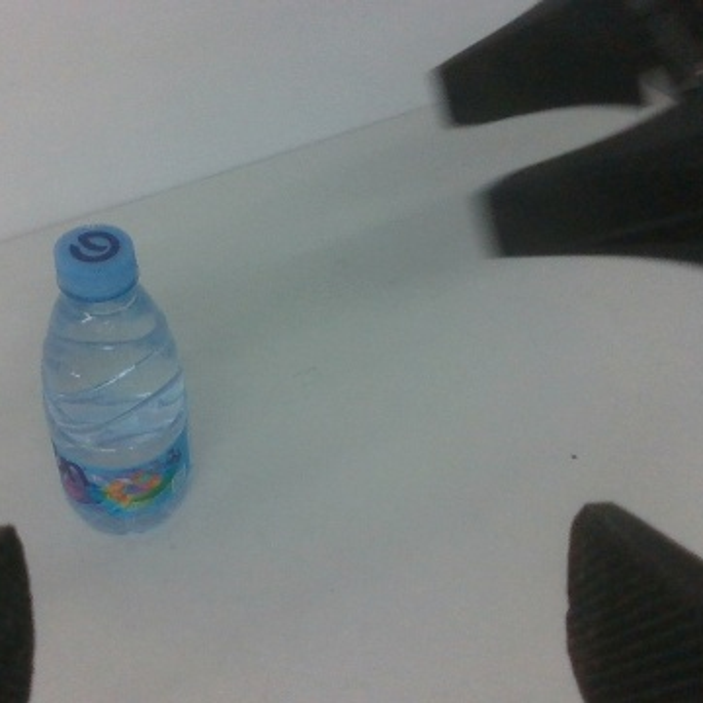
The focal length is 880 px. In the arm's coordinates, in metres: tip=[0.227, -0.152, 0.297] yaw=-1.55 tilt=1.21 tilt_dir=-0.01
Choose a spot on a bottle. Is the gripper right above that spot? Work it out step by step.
Bottle: at (118, 383)
Going straight down, the gripper lands: below the image
Gap right in the image ≈ -0.063 m
Gap up in the image ≈ 0.206 m
Image right, in the arm's axes = (cos(yaw), sin(yaw)) = (cos(-1.55), sin(-1.55)) = (0.021, -1.000)
Image up, in the arm's axes = (-sin(yaw), cos(yaw)) = (1.000, 0.021)
Move = gap right · image right + gap up · image up = -0.063 · (0.021, -1.000) + 0.206 · (1.000, 0.021) = (0.205, 0.067) m
Goal = tip + move = (0.227, -0.152) + (0.205, 0.067) = (0.432, -0.085) m
Distance to move = √(0.205² + 0.067²) = 0.216 m
Lined up (within 0.02 m)? 0.216 ≥ 0.02, so no
